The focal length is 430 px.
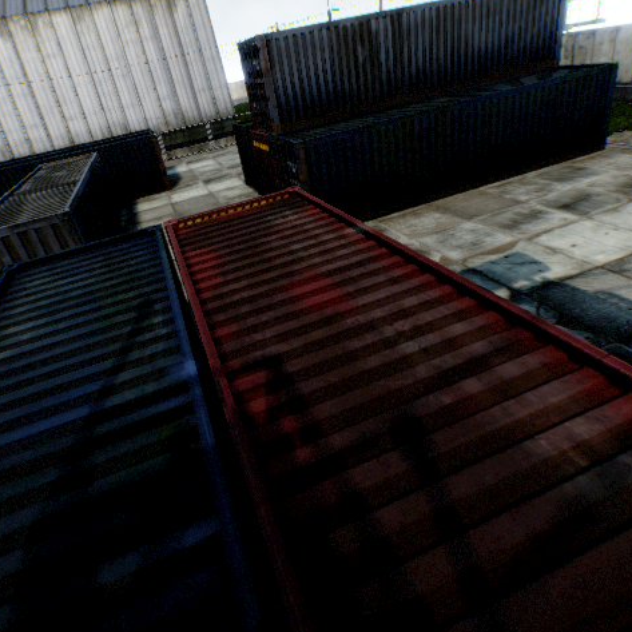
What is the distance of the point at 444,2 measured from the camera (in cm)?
1446

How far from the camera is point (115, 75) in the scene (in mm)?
30651

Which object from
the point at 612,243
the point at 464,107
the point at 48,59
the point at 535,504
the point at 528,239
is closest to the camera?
the point at 535,504

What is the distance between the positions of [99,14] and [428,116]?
98.5 ft

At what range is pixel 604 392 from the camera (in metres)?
2.96

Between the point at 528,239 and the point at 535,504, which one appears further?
the point at 528,239

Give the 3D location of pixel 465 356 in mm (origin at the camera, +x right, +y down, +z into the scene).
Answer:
(1130, 296, 3401)

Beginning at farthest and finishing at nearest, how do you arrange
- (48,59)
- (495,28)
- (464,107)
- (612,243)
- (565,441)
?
(48,59), (495,28), (464,107), (612,243), (565,441)

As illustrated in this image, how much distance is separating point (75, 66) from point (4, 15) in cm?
545

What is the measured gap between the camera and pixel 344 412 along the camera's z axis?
308cm

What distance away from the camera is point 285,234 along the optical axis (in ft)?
20.4

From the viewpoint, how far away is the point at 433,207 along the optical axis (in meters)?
14.4

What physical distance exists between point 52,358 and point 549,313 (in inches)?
331

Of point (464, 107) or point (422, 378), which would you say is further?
point (464, 107)

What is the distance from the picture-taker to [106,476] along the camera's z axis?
2.88 metres

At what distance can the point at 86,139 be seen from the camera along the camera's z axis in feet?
102

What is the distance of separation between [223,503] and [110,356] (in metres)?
2.37

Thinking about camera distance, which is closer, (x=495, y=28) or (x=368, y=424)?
(x=368, y=424)

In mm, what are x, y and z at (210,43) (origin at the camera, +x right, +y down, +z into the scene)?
(-8526, -21885, 32377)

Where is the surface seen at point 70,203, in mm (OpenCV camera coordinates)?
(-6131, -2794, 10028)

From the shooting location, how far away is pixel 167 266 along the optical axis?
5.56 meters

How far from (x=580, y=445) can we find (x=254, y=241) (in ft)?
15.3

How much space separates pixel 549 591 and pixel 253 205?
6.88 metres
